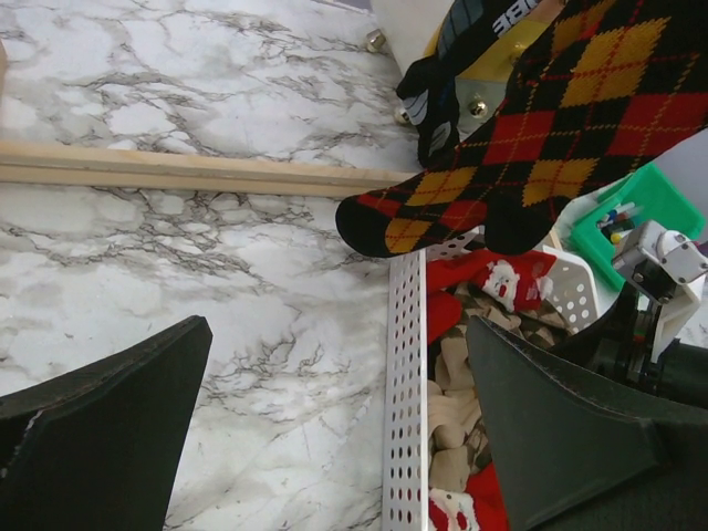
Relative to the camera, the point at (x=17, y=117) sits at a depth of 37.6 cm.
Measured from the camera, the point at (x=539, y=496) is 9.1 cm away.
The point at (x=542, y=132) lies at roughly 23.8 cm from the camera.
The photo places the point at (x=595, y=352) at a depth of 30.1 cm.
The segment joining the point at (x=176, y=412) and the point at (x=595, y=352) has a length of 28.3 cm.
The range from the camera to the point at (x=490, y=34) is 36.4 cm.
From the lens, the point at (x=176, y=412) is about 12.1 cm away.
